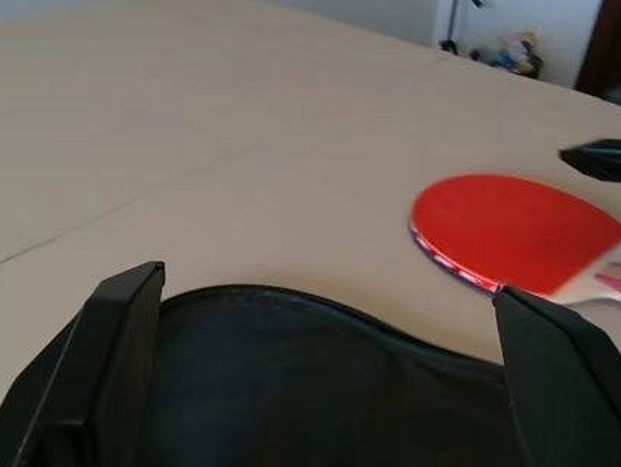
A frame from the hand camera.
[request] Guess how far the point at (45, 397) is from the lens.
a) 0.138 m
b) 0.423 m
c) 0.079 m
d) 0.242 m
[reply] c)
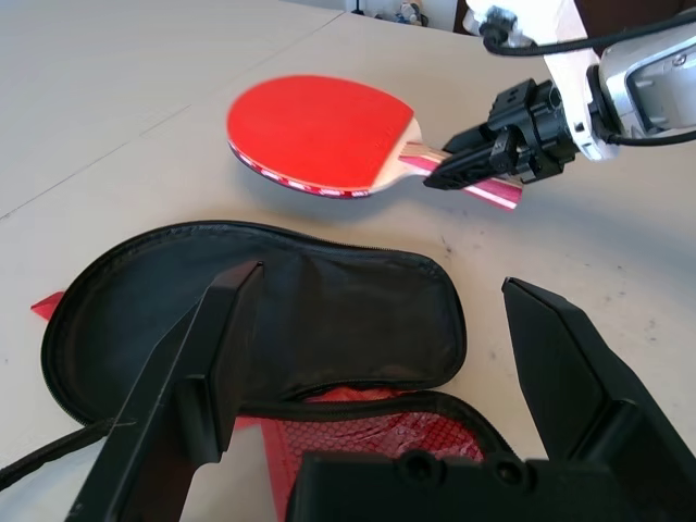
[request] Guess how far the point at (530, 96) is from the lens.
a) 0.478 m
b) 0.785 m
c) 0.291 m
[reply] c)
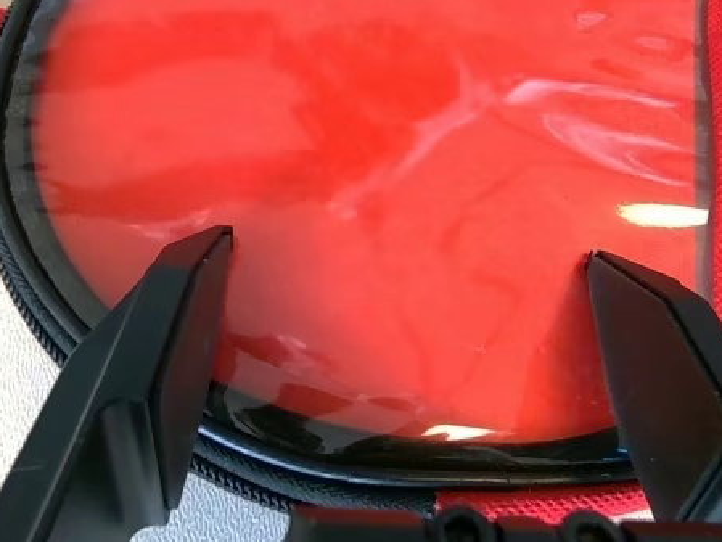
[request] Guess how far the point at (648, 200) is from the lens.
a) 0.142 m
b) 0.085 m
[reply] a)
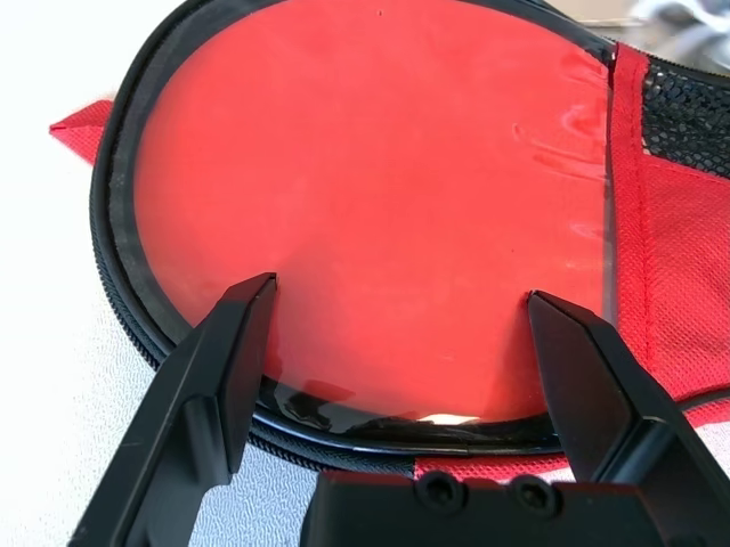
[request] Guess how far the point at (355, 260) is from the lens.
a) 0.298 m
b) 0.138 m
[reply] b)
